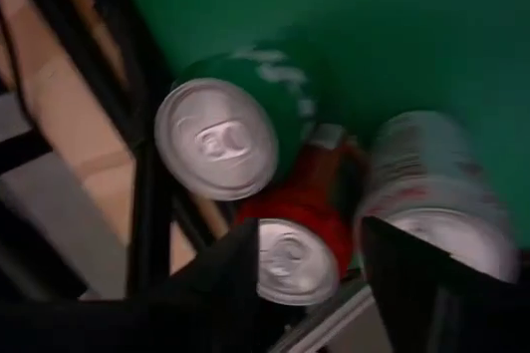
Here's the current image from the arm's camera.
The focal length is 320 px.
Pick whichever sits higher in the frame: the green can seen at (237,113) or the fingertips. The green can seen at (237,113) is higher in the frame.
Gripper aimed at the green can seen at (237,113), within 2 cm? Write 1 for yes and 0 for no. 0
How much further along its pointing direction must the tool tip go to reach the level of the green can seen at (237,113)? Looks like 0.027 m.
